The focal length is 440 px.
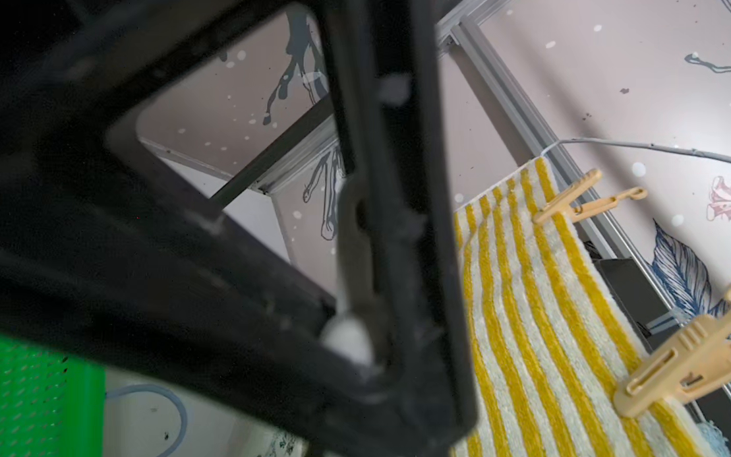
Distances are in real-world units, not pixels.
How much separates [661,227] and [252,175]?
46.8 centimetres

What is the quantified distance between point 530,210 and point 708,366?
17.0 centimetres

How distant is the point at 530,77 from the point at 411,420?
64.3cm

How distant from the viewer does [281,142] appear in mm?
404

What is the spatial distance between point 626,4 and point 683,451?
572 mm

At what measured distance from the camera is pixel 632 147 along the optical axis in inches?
21.33

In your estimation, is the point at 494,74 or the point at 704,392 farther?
the point at 494,74

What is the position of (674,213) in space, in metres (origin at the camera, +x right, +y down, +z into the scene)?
(0.363, -0.019, 0.512)

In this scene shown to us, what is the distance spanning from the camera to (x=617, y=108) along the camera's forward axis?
55.4 cm

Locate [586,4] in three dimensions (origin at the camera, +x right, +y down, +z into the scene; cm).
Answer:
(31.1, -29.4, 58.9)

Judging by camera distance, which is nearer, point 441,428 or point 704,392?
point 441,428

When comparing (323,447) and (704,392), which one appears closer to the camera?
(323,447)

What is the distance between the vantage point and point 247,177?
0.421 m

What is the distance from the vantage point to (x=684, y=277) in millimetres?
500

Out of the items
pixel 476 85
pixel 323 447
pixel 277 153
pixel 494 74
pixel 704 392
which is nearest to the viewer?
pixel 323 447

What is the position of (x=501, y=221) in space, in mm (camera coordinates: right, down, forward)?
(115, -8, 372)

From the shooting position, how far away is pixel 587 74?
1.892 ft

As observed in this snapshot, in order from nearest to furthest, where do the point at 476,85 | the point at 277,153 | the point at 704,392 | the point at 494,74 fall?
1. the point at 704,392
2. the point at 277,153
3. the point at 494,74
4. the point at 476,85

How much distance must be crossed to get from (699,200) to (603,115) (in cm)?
14.5

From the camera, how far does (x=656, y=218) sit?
0.520 m

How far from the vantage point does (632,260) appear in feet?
1.561

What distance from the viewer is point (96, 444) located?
0.895ft

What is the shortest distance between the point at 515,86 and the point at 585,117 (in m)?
0.098
